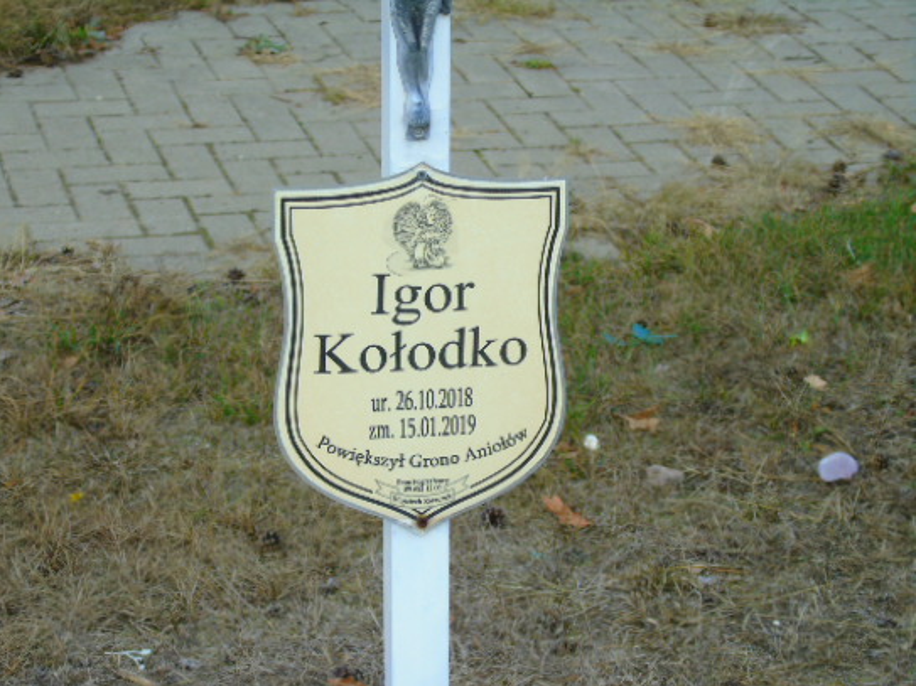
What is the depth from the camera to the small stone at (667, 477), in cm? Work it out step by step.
Edge pixels: (646, 474), (684, 478)
Physical size across the view ≈ 5.5 cm
Size in pixels = √((684 - 646)² + (478 - 474)²) = 38 px
Focal length ≈ 2930 px
Distance = focal length × physical size / size in pixels = 2930 × 5.5 / 38 = 424.1 cm
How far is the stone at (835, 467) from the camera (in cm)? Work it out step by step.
Edge pixels: (817, 467), (859, 467)
Physical size across the view ≈ 6.1 cm
Size in pixels = 859 - 817 = 42 px
Distance = focal length × physical size / size in pixels = 2930 × 6.1 / 42 = 425.5 cm
